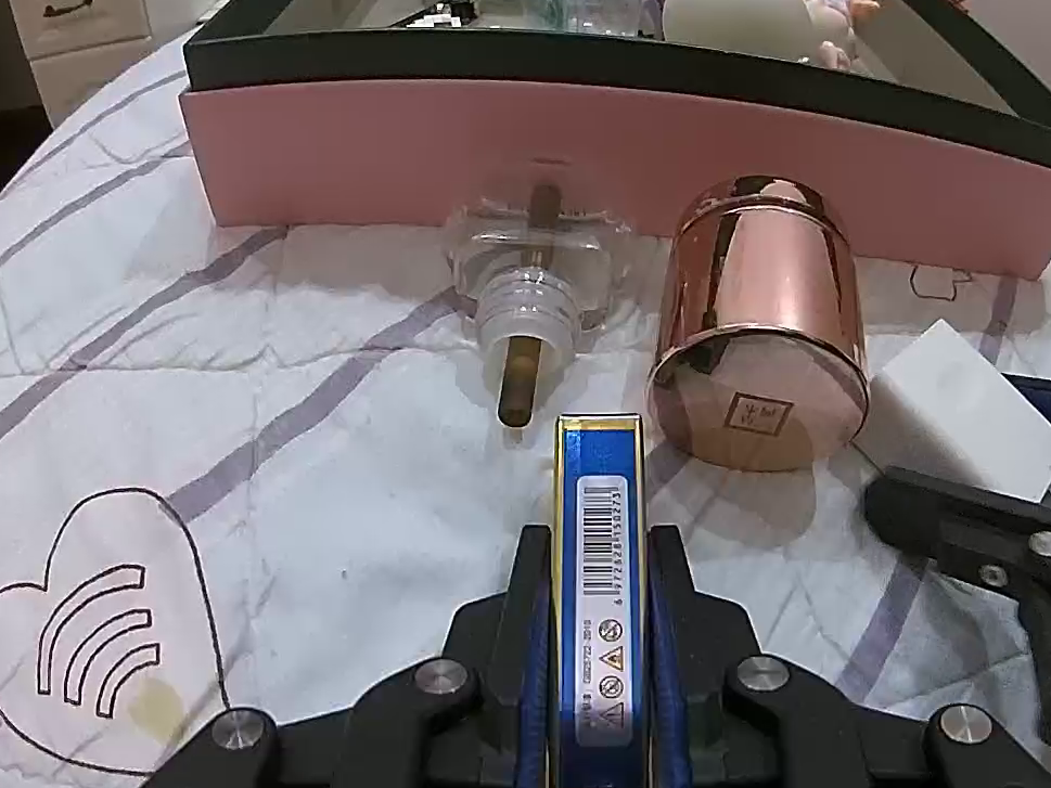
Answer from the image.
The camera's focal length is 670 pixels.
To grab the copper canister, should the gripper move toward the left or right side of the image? Right.
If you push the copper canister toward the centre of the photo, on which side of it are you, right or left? Right.
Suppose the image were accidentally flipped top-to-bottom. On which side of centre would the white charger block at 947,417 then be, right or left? Right.
